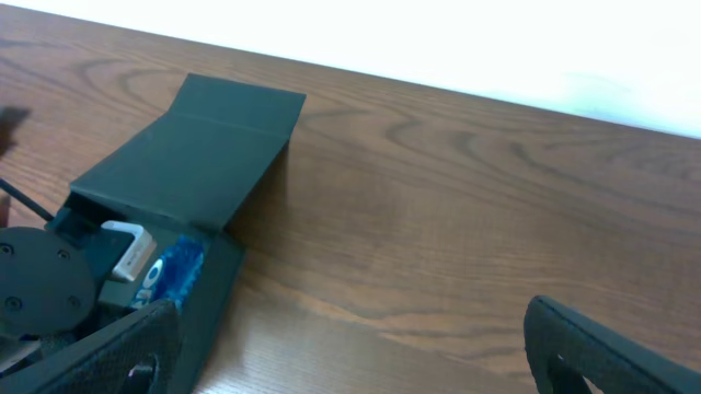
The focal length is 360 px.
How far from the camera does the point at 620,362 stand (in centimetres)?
6.3

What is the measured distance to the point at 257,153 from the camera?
0.482m

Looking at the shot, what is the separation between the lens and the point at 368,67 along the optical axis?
54.0cm

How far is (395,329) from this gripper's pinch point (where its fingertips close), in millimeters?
332

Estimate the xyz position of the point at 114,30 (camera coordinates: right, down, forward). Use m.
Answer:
(-0.409, -0.290, 0.618)

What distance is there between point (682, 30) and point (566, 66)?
0.342ft

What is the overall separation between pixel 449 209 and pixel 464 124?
0.130 meters

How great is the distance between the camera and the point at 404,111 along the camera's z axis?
1.672 ft

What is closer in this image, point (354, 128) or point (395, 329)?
point (395, 329)

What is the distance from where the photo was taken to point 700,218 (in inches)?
16.52

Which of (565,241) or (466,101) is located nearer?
(565,241)

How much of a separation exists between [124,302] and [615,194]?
54.0cm

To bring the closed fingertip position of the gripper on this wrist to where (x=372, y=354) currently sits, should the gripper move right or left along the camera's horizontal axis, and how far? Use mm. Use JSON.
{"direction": "right", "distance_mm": 29}

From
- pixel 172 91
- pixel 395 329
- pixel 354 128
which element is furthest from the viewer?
pixel 172 91

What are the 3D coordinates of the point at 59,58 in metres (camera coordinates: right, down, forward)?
(-0.491, -0.234, 0.601)

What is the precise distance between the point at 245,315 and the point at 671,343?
465mm

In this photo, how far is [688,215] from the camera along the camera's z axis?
422mm

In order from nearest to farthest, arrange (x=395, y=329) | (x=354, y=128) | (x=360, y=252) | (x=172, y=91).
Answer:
(x=395, y=329), (x=360, y=252), (x=354, y=128), (x=172, y=91)

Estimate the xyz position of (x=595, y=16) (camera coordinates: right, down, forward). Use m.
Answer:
(0.267, -0.192, 0.379)

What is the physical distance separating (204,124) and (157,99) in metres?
0.101

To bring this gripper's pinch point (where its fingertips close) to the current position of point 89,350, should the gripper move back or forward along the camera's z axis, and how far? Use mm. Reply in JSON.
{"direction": "back", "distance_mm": 29}

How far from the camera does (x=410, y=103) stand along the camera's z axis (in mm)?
514

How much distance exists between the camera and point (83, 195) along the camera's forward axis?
40.7 centimetres

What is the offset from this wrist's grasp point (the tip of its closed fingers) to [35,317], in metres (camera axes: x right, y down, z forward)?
(-0.149, 0.024, 0.074)

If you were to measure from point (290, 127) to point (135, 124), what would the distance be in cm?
24.3

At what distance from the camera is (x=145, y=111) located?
54.4 centimetres

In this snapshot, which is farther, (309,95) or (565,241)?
(309,95)
